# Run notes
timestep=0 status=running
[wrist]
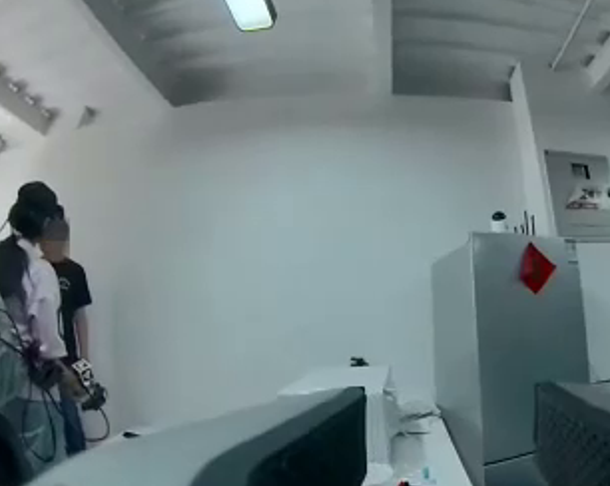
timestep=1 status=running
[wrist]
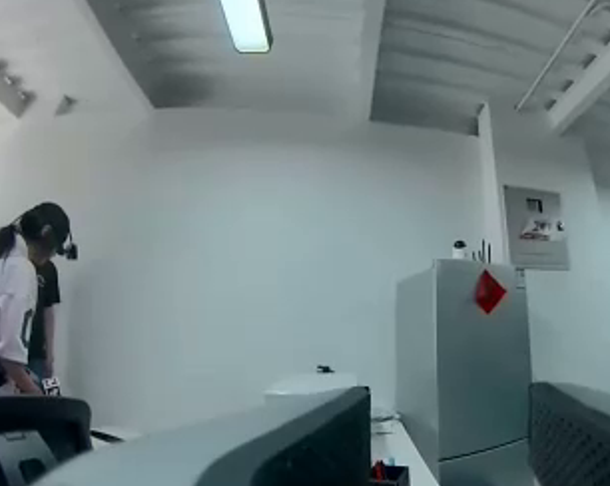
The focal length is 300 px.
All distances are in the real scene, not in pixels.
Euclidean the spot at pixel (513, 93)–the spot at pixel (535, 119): 0.28 m
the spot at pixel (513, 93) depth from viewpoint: 1.63 m
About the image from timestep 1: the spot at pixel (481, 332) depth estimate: 1.07 m
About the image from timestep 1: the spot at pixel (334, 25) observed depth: 1.60 m
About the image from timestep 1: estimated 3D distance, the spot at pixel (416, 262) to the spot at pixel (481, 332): 0.71 m
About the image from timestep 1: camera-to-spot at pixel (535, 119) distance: 1.67 m
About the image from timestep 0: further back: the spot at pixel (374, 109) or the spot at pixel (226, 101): the spot at pixel (226, 101)
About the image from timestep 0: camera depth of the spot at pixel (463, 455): 0.91 m
